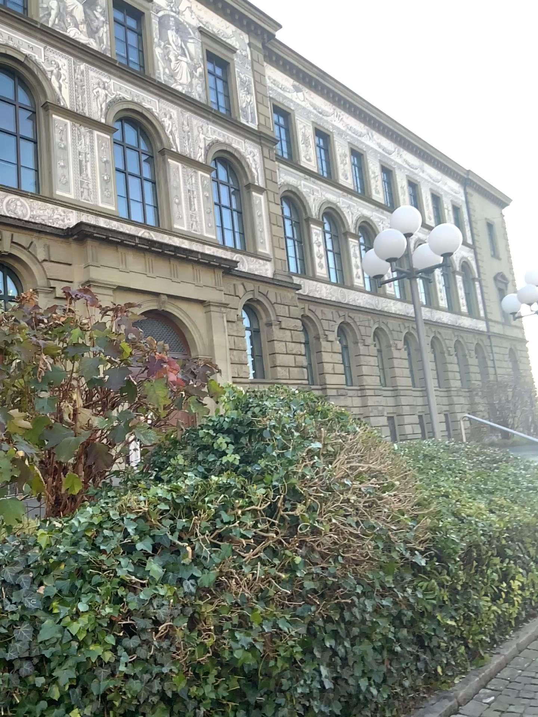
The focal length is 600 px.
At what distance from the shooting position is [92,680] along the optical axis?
82.0 inches

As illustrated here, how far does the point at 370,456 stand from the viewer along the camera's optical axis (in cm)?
404

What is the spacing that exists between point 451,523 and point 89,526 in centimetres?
294

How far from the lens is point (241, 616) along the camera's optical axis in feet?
8.57

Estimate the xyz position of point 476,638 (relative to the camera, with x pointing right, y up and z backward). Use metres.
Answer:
(1.42, -1.96, -4.06)

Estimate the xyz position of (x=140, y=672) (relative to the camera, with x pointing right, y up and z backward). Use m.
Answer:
(-0.46, -1.17, -2.16)

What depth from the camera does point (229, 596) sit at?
2631mm

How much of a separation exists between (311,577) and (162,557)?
3.24 feet

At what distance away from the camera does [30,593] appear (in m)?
2.16

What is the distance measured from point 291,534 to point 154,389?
1129mm

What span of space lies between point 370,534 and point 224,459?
105 cm

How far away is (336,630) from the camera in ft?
10.2

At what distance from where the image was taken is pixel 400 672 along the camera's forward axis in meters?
3.41

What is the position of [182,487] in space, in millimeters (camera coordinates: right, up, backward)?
(-394, -628, -2738)

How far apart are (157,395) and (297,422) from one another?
2.97ft

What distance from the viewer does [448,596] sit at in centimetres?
410

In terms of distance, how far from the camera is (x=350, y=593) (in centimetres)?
327
